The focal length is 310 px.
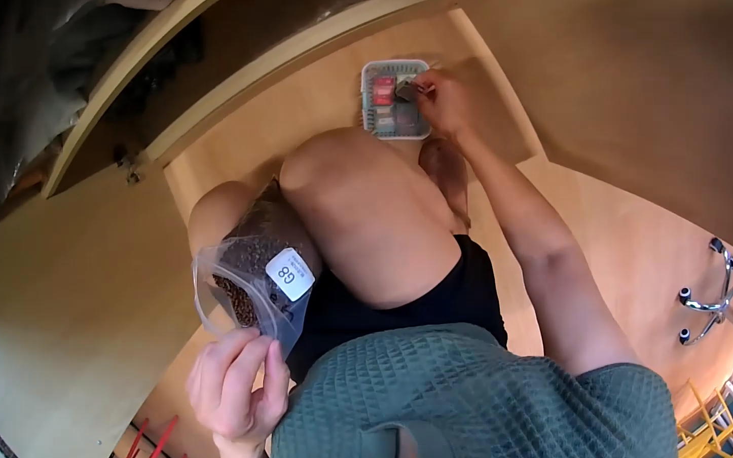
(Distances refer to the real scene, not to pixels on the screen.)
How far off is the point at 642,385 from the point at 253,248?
12.32 inches

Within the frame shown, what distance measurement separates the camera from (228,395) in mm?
178

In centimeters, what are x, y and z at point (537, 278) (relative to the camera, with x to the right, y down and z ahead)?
(19.2, 5.5, 30.9)

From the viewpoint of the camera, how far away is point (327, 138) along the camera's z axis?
0.293 meters

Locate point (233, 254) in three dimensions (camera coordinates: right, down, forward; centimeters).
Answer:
(-11.0, 2.0, 24.1)

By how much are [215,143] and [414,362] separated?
69.0 cm

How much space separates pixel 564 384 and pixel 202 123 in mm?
729

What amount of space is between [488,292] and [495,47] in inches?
17.15

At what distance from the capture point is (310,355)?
1.325 feet

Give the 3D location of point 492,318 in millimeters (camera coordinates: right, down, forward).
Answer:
(192, 136, 436)

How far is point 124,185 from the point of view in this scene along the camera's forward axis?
503 millimetres

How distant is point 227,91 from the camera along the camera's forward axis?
1.816 ft

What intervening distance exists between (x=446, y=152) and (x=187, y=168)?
0.648 meters

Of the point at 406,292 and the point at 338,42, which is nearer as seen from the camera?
the point at 406,292

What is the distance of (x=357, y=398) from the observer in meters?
0.233

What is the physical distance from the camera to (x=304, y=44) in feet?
1.687

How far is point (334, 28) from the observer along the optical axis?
498 millimetres

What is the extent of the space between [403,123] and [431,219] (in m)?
0.320

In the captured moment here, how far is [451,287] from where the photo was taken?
366 mm
